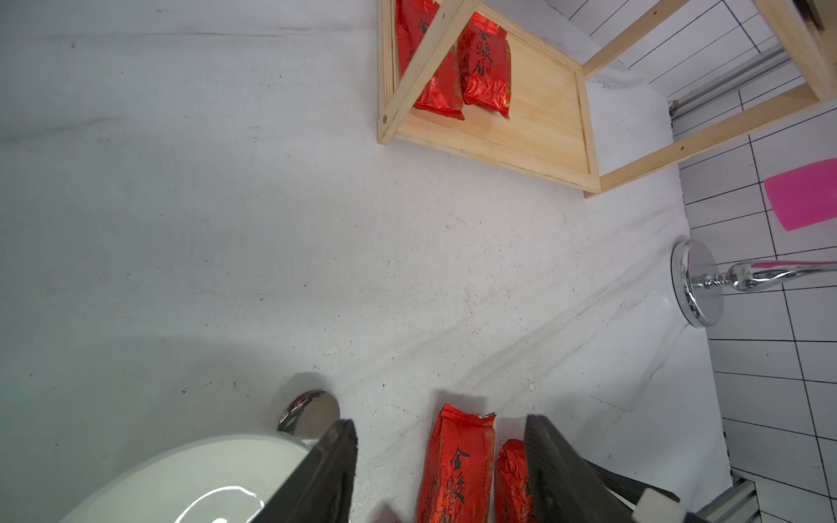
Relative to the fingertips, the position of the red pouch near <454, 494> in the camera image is lower.
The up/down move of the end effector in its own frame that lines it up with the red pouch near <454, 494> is 14.7 cm down.
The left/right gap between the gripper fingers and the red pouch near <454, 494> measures 1.6 cm right.
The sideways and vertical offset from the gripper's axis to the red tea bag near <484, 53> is 4.9 cm right and 12.8 cm up.
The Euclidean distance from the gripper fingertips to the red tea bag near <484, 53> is 30.1 cm.
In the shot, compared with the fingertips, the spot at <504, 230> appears higher.
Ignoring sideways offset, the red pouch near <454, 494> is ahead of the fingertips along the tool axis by 5.6 cm.
